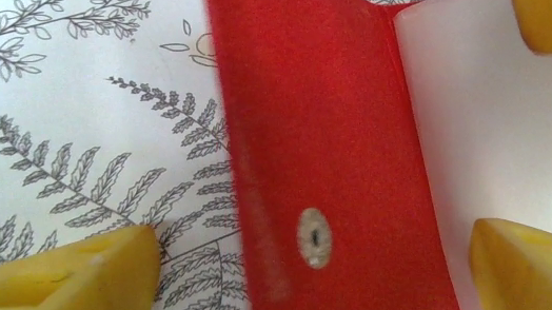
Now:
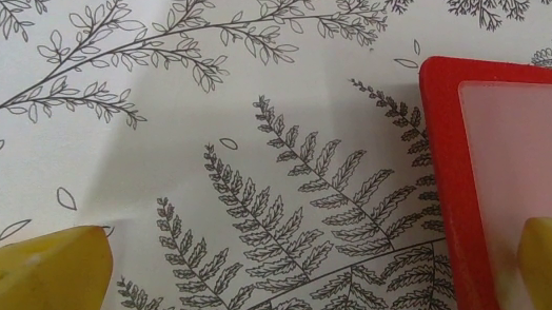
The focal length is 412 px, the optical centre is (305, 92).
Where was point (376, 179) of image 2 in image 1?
[144, 182]
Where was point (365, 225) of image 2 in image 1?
hidden
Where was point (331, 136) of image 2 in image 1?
[88, 144]
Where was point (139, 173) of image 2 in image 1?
out of view
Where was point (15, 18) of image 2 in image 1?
out of view
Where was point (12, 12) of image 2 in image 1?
out of view
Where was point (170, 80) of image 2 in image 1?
out of view
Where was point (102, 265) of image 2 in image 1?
on the gripper
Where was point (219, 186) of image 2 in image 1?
out of view
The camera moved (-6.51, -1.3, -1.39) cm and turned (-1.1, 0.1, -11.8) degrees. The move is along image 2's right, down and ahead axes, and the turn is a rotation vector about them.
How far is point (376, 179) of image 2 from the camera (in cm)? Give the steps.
Same point in image 1: (144, 182)
Lens distortion: small
Without the rotation = (144, 182) rotated by (1.1, -0.1, 11.8) degrees = (130, 139)
Parallax in x = 130 − 376 = -246 px
Pixels from centre = 130 − 305 = -175 px
Depth = (focal length × move right − pixels from centre × move ahead) ÷ parallax = (412 × (-6.51) − (-175) × (-1.39)) ÷ (-246) = (-2682.12 − 243.25) ÷ (-246) = -2925.37 ÷ (-246) = 11.9 cm
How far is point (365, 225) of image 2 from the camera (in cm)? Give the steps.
Same point in image 1: hidden, so can't triangulate
Depth by eye ≈ 11.4 cm
